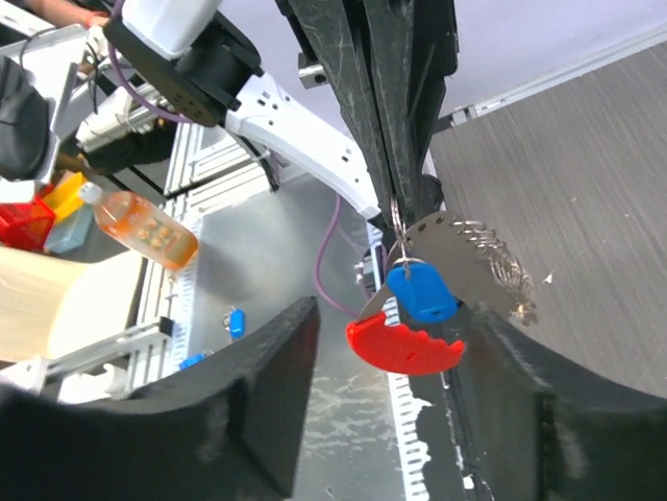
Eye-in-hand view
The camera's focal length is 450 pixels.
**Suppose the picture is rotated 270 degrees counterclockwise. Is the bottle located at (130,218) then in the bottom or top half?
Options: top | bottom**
top

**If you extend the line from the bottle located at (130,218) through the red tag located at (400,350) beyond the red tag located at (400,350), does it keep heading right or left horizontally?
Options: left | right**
right

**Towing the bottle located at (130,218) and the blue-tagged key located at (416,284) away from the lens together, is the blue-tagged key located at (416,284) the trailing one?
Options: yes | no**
yes

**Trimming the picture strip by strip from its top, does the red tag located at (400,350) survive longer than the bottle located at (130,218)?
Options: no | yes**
yes

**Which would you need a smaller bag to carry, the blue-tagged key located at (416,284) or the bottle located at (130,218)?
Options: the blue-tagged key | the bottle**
the blue-tagged key

